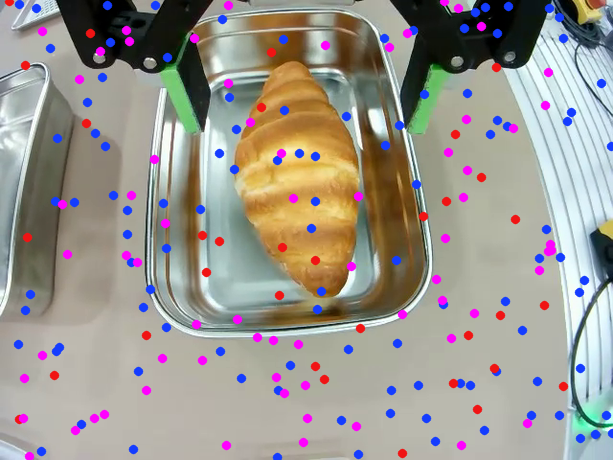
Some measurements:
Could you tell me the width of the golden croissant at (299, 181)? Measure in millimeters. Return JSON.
{"result_mm": 66}

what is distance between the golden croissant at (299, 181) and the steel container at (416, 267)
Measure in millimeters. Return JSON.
{"result_mm": 69}

